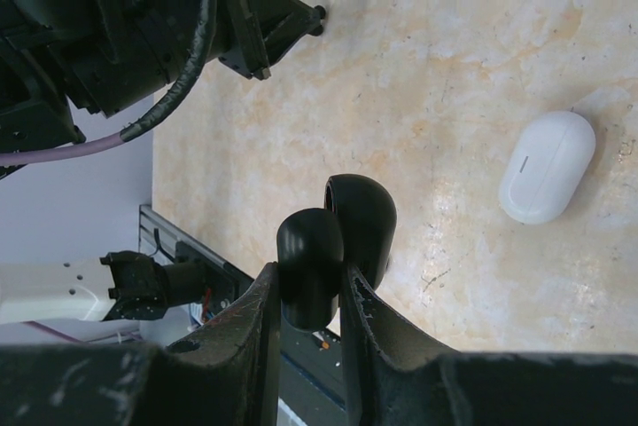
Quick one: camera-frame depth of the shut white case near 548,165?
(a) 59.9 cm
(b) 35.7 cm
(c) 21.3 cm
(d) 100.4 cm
c
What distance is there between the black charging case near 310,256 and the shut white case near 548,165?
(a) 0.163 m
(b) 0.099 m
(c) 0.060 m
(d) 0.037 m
a
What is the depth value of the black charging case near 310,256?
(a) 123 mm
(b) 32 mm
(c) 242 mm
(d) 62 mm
a
